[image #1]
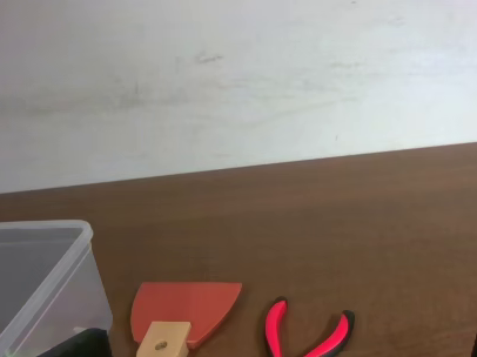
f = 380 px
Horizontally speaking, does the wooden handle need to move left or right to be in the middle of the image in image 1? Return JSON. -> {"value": "right"}
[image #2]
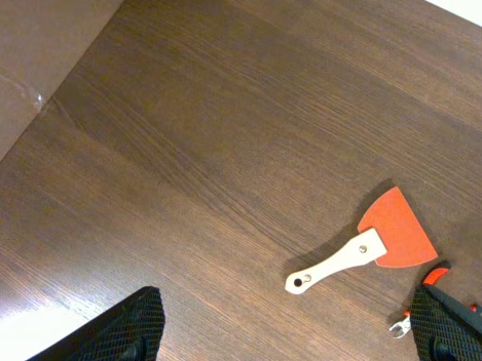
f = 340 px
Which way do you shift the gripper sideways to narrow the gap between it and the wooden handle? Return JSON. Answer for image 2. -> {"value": "right"}
